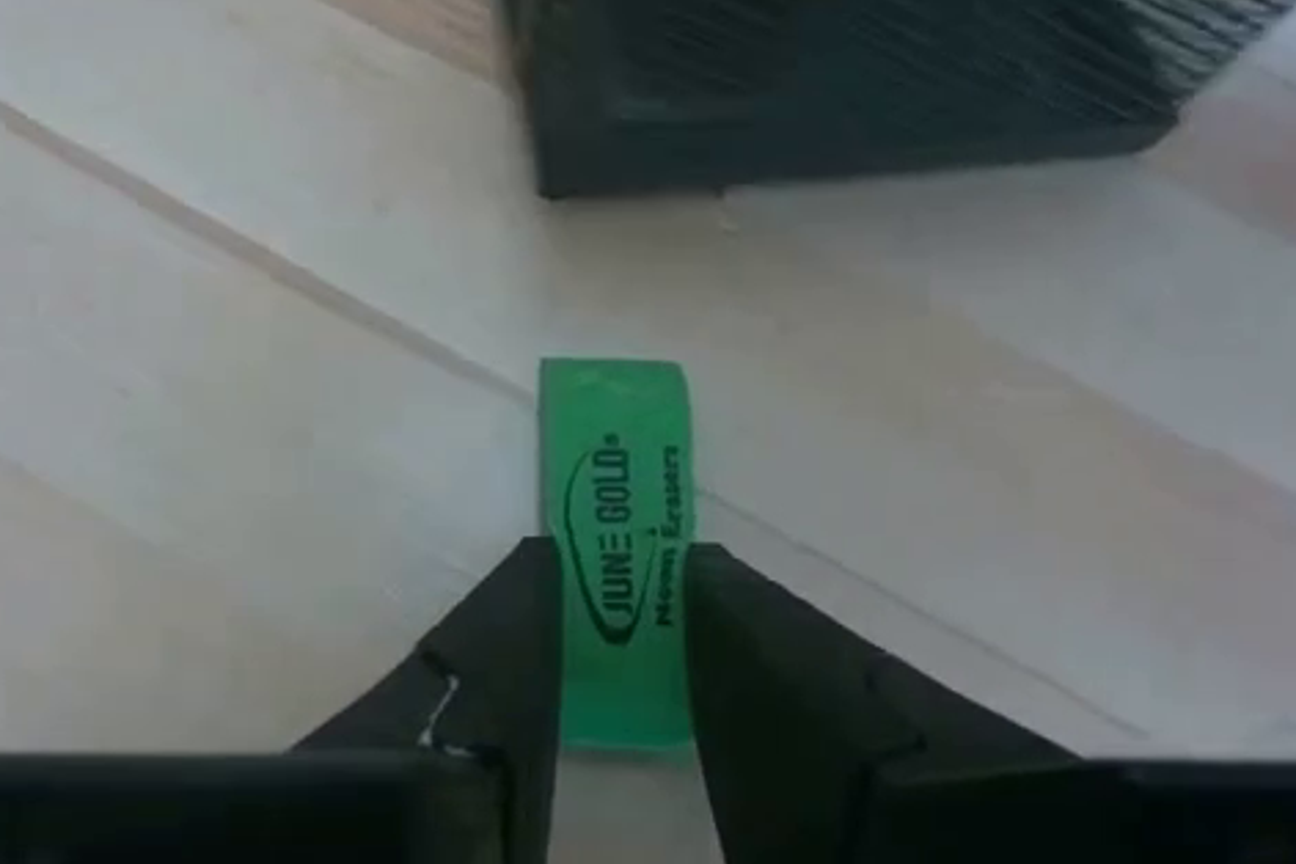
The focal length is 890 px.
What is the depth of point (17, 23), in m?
0.139
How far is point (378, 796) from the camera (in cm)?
3.4
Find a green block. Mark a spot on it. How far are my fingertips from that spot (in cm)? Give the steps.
Where the fingertips would meet: pixel (623, 572), depth ≈ 10.9 cm
Green block: pixel (617, 414), depth ≈ 11.4 cm
Forward = object depth − fingertip depth = 11.4 − 10.9 = 0.5 cm
Right of the fingertips ≈ 0.0 cm
Down from the fingertips ≈ -1.9 cm
Straight-line distance = √(forward² + right² + down²) = √(0.5² + 0.0² + (-1.9)²) = 2.0 cm
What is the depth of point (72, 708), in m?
0.103
